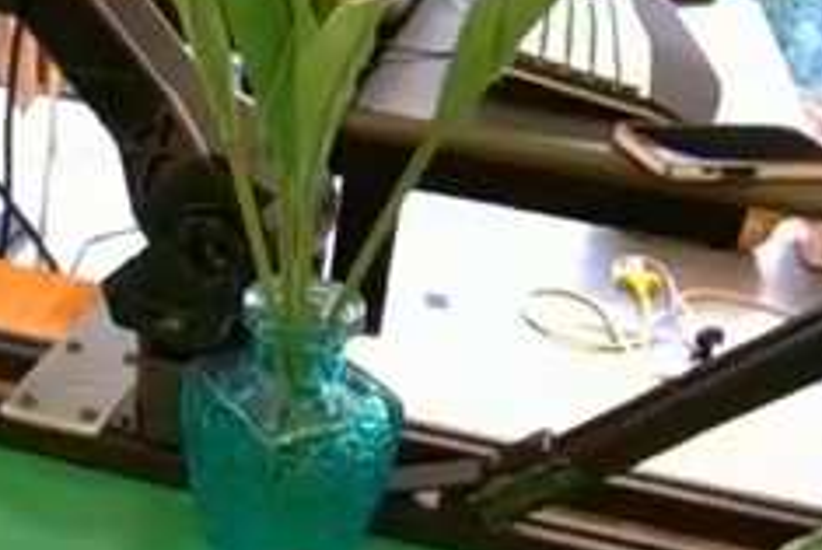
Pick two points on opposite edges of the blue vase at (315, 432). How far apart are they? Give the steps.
Actual size ≈ 9.2 cm
Opposite edges: (186, 476), (398, 405)
Size in pixels = √((398 − 186)² + (476 − 405)²) = 224 px
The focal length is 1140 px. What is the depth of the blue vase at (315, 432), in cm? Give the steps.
Depth = focal length × actual size / size in pixels = 1140 × 9.2 / 224 = 46.8 cm
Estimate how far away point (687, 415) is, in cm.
46.1
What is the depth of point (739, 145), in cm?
84.6
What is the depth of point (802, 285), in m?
2.917
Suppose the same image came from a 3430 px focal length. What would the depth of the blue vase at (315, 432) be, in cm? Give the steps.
Depth = focal length × actual size / size in pixels = 3430 × 9.2 / 224 = 140.9 cm
